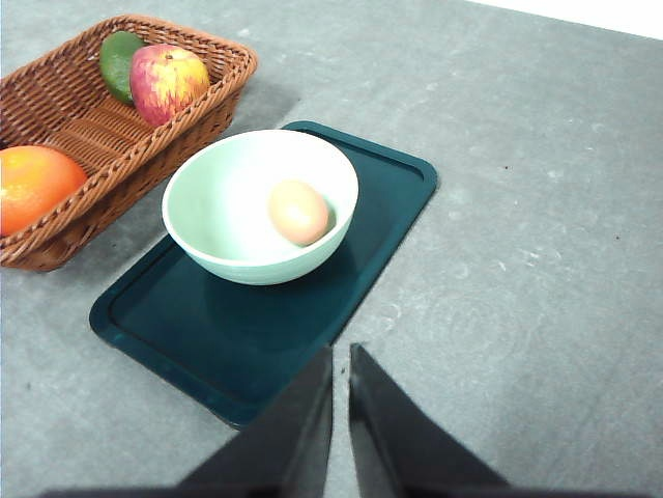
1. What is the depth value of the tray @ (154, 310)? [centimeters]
Roughly 33.4 centimeters
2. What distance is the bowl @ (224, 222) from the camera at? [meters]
Roughly 0.360 meters
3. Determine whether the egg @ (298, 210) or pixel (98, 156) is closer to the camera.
The egg @ (298, 210)
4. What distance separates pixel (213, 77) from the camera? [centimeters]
Roughly 47.2 centimeters
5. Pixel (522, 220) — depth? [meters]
Roughly 0.380 meters
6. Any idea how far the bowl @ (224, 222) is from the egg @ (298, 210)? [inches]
Roughly 2.5 inches
